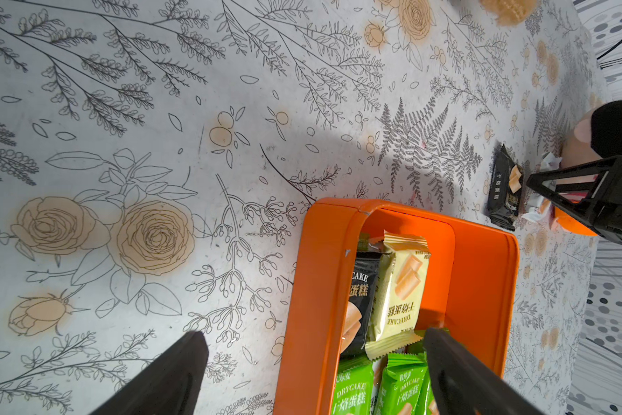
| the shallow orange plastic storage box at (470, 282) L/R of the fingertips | right |
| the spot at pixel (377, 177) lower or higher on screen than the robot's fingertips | higher |
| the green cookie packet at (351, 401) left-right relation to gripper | right |
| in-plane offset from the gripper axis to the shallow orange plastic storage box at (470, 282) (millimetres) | right: 165, then down: 87 |
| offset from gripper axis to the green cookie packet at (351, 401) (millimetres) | right: 29, then down: 100 |
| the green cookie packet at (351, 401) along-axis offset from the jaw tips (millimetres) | 27 |
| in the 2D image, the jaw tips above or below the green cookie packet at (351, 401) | above |
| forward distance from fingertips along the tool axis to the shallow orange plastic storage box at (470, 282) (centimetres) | 12.0 |
